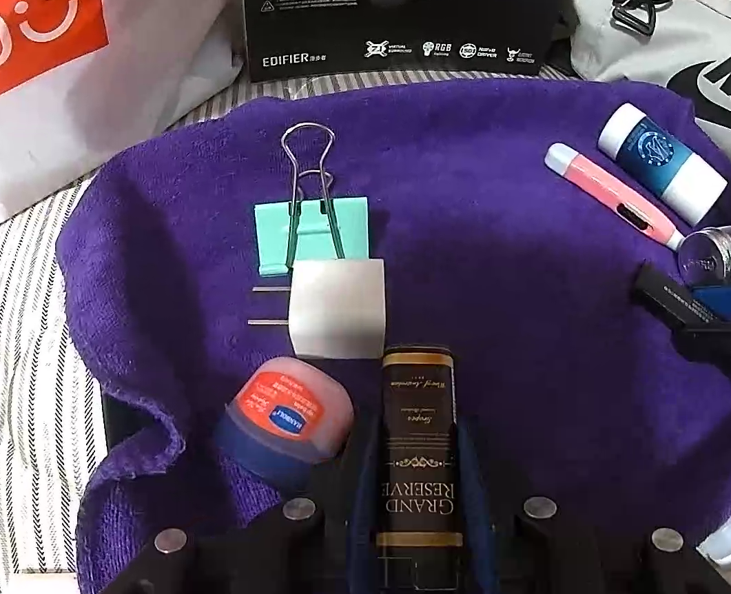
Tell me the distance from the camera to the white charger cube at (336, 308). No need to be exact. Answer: 0.12 meters
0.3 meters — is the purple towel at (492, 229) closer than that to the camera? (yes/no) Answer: yes
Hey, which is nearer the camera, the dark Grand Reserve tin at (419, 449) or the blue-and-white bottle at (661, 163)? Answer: the dark Grand Reserve tin
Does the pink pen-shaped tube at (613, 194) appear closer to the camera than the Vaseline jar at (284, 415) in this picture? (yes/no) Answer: no
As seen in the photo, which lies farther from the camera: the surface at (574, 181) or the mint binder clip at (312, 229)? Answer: the surface at (574, 181)
